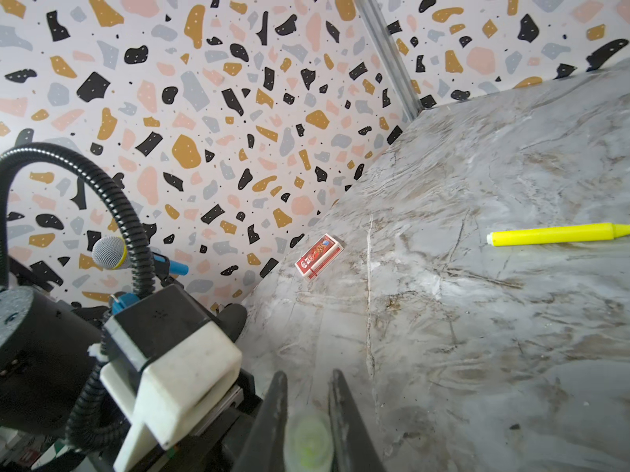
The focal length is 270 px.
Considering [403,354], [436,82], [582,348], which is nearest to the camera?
[582,348]

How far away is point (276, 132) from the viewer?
0.64 metres

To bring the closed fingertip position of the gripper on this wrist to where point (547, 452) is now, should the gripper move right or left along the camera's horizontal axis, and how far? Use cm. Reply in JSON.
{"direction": "right", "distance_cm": 16.3}

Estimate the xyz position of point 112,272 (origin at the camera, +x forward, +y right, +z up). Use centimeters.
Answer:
(55.8, -43.5, -7.3)

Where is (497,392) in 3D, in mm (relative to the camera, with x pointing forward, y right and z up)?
(225, 151, -122)

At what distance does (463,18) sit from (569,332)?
575 millimetres

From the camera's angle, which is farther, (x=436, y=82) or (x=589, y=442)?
(x=436, y=82)

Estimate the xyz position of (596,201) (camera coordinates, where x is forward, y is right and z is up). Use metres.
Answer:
(0.282, 0.291, 0.033)

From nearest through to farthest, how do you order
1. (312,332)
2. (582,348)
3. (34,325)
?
(34,325) → (582,348) → (312,332)

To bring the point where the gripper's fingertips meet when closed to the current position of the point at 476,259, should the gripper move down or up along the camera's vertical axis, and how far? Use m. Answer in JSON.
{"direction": "up", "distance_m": 0.023}

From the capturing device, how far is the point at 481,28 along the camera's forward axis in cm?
52.0

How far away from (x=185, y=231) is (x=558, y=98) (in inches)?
28.62

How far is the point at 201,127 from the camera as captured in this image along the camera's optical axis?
57.4cm

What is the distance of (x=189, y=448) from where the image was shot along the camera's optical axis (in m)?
0.14

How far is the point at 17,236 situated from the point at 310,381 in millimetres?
687

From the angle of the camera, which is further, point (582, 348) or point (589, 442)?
point (582, 348)

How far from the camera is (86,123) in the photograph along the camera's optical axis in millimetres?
495

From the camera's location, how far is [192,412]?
0.10 meters

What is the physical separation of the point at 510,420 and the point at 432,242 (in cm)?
21.1

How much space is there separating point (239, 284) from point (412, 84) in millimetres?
678

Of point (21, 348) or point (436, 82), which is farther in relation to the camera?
point (436, 82)

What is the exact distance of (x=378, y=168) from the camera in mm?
638

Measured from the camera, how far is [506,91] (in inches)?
21.43

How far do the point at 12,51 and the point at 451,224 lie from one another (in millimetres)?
768

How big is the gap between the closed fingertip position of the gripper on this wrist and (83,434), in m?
0.12

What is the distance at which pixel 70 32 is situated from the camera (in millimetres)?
463

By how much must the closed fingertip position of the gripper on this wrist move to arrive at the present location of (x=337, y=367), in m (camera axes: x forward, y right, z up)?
(0.239, 0.031, -0.105)
